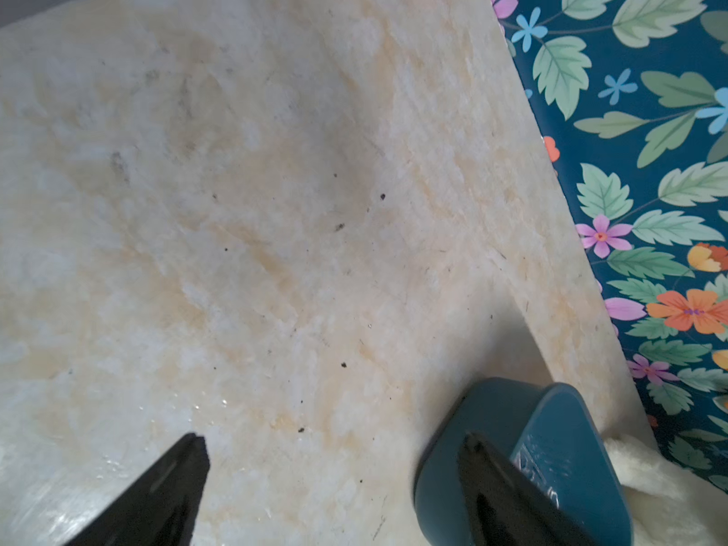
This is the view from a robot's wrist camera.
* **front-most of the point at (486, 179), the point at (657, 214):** point at (486, 179)
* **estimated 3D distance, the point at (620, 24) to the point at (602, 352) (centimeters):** 36.6
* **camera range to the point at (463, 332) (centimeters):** 28.7
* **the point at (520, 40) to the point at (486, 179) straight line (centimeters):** 14.7
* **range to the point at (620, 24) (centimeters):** 28.8
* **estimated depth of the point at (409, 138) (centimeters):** 25.7
